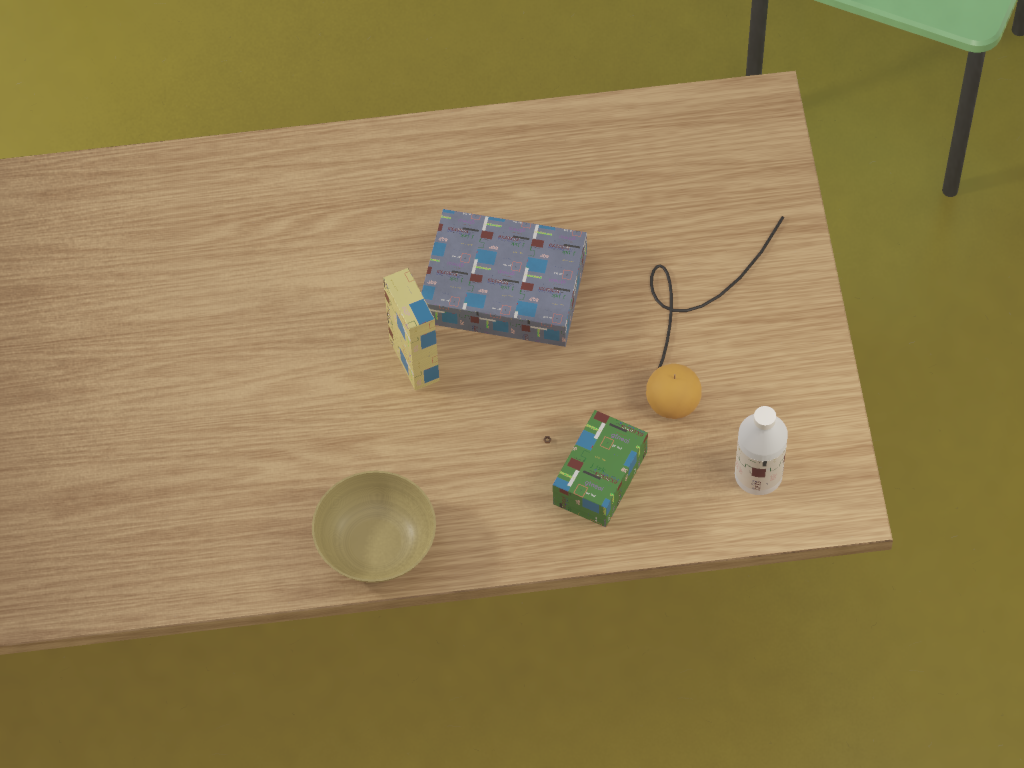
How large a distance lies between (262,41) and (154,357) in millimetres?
1296

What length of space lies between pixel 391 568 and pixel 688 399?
19.00 inches

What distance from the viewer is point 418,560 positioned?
4160 mm

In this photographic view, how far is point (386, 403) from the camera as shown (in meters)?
4.332

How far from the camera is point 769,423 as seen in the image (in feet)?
13.487

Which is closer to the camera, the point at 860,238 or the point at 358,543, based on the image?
the point at 358,543

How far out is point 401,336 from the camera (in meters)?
4.275

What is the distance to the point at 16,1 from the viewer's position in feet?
18.326

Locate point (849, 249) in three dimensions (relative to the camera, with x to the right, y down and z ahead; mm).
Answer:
(591, -236, 5283)

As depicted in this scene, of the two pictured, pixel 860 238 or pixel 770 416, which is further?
pixel 860 238

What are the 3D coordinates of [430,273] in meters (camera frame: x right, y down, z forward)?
(-0.118, -0.160, 4.372)

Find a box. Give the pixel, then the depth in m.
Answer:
[411,328], 4.192 m

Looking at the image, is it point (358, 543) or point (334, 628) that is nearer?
point (358, 543)

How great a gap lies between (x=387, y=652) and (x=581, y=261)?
0.864 metres

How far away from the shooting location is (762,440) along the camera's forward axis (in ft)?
13.563

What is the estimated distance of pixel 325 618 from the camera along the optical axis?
494.8 centimetres

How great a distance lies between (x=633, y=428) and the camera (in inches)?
166.76

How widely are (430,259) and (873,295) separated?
1.133 metres
